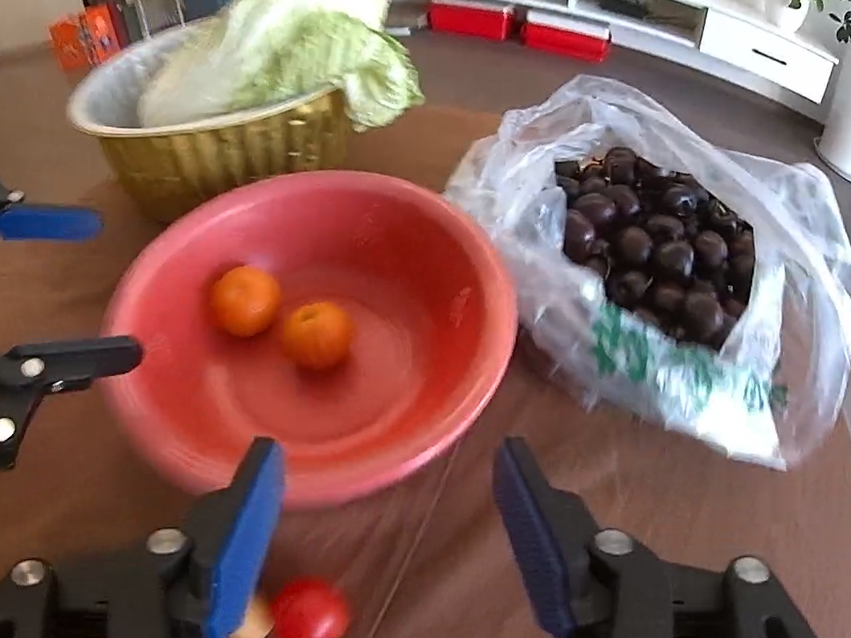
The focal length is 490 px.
The Euclidean distance from the red plastic bowl seen at (x=423, y=285) to the orange seen at (x=245, y=300) measures 9.7 centimeters.
The orange seen at (x=245, y=300) has a width of 3.9 centimeters.
